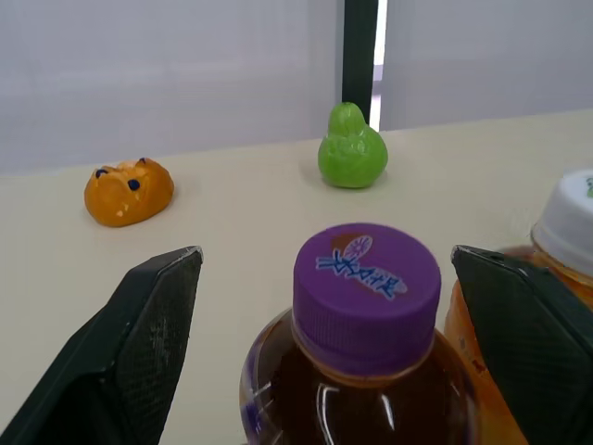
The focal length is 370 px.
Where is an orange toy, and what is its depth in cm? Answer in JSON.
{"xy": [128, 194], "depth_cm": 34.2}
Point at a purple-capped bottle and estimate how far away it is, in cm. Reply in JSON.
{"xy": [353, 366], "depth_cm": 6.9}
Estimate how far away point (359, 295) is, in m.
0.07
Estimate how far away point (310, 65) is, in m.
0.60
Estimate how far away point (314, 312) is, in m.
0.06
